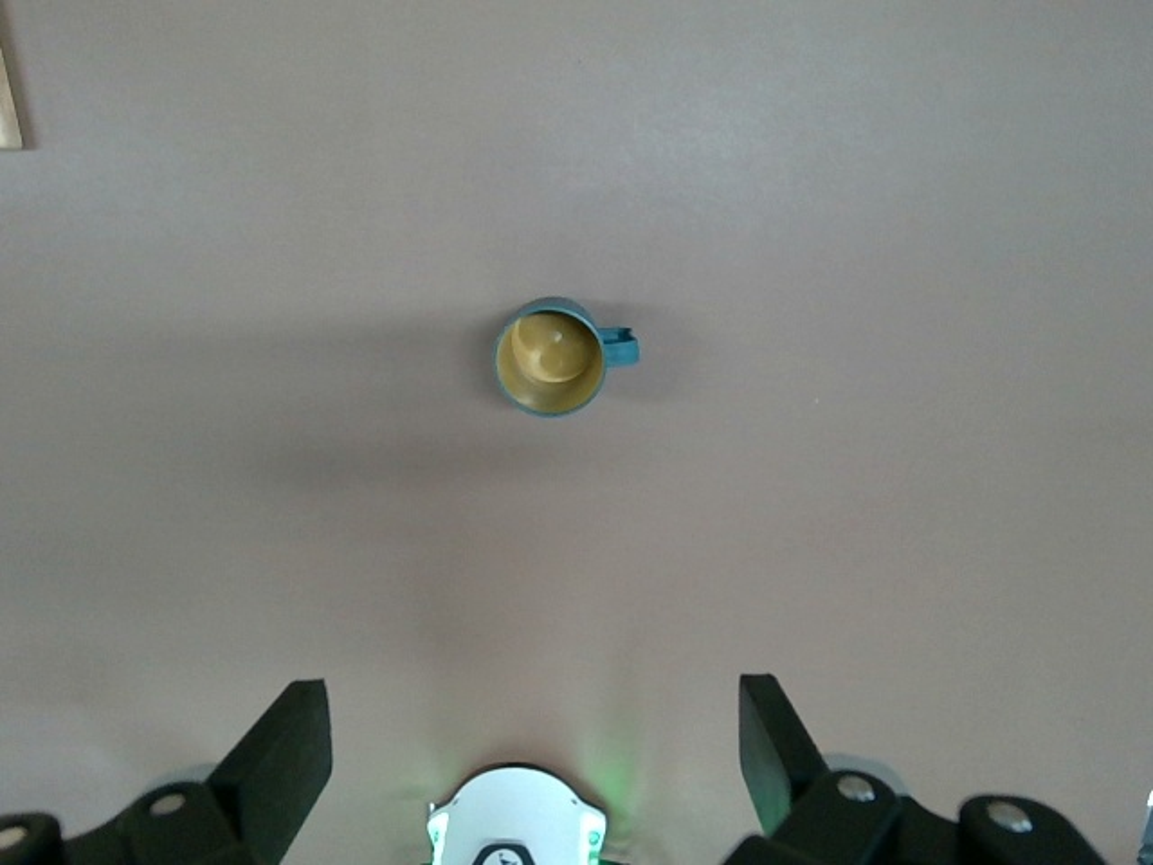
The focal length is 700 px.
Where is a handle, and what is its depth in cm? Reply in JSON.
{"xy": [622, 346], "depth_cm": 51.9}
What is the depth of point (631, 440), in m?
0.620
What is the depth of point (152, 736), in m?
0.728
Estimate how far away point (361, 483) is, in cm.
63.7
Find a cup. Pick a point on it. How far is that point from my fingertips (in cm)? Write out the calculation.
Where the fingertips would meet: at (535, 689), depth ≈ 16.4 cm
Cup: at (553, 355), depth ≈ 58.8 cm
Ahead = object depth - fingertip depth = 58.8 - 16.4 = 42.4 cm
Right of the fingertips ≈ -1.2 cm
Down from the fingertips ≈ -12.6 cm
Distance = √(ahead² + right² + down²) = √(42.4² + (-1.2)² + (-12.6)²) = 44.2 cm
